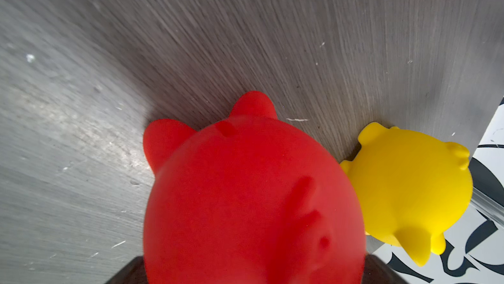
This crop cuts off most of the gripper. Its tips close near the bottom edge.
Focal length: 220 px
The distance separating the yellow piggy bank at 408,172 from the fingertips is 6.7 inches.
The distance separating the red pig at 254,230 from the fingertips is 1.4 inches.
